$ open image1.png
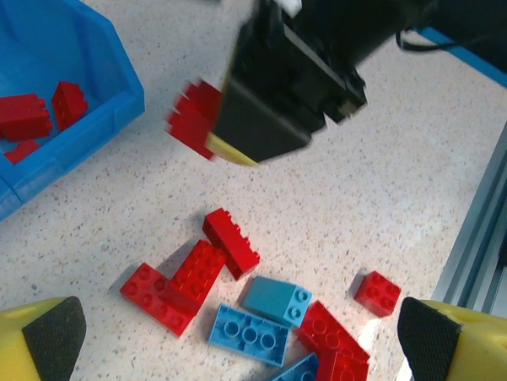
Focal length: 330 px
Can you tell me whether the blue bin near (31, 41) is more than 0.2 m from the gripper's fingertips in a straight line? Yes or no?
Yes.
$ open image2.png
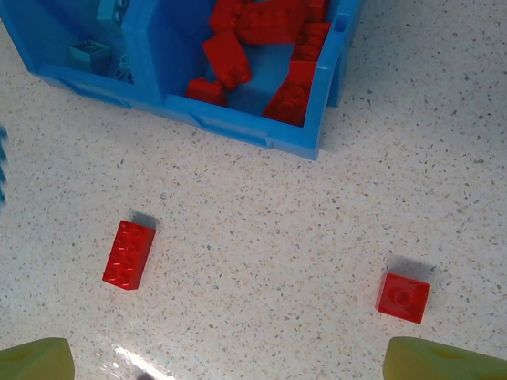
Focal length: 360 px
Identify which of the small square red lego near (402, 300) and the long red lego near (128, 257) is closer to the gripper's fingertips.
small square red lego
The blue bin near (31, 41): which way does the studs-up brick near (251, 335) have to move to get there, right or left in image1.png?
left
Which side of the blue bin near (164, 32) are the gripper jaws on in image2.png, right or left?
right
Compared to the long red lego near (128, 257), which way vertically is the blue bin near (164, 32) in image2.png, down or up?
up
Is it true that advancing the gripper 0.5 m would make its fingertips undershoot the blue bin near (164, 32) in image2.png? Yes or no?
No.
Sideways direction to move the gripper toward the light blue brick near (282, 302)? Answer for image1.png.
right
